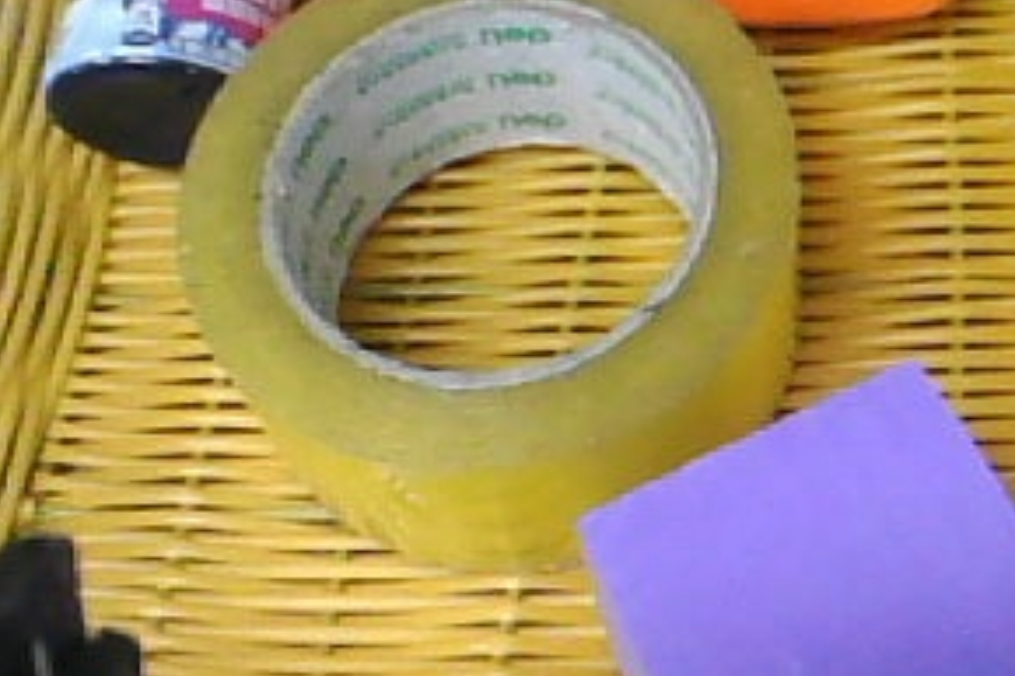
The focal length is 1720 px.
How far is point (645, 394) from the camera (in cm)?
27.4
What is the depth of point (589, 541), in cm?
24.9
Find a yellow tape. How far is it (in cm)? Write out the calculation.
Location: (439, 57)
Endpoints: (255, 409), (760, 57)
Size in pixels = √((760 - 255)² + (409 - 57)²) = 616 px
Real size ≈ 10.8 cm
Distance = focal length × real size / size in pixels = 1720 × 10.8 / 616 = 30.2 cm
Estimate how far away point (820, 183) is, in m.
0.355
